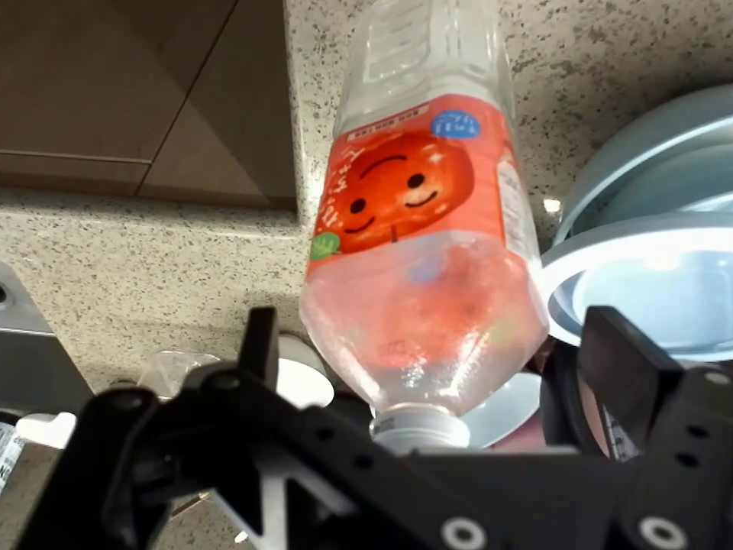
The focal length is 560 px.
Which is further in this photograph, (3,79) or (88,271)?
(3,79)

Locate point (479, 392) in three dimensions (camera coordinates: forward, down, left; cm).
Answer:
(19.7, 4.1, -3.9)

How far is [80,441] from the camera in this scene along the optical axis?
0.092m

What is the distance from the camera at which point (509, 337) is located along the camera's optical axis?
197mm

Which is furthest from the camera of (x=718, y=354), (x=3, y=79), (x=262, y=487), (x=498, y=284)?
(x=3, y=79)

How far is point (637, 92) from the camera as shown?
40.4 centimetres

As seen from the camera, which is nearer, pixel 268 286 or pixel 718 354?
pixel 718 354

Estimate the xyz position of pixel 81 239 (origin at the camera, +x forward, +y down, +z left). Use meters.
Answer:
(0.559, -0.037, 0.294)

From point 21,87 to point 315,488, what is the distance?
81.0 cm

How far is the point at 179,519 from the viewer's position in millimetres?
897

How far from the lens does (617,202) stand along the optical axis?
0.367 m

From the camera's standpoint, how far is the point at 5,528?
897mm

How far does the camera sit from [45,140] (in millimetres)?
636

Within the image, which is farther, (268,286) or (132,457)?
(268,286)

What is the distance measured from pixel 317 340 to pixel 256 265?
14.58 inches

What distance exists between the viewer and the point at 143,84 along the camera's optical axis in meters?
0.724

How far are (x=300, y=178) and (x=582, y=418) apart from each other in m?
0.301

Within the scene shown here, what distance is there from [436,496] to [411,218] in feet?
0.442

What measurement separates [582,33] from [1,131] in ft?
2.085

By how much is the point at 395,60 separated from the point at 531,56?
148 millimetres

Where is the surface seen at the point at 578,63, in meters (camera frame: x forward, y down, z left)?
(0.391, -0.144, -0.143)

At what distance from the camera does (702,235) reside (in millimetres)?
311

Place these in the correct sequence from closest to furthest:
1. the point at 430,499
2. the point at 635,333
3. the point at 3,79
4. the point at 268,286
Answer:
1. the point at 430,499
2. the point at 635,333
3. the point at 268,286
4. the point at 3,79
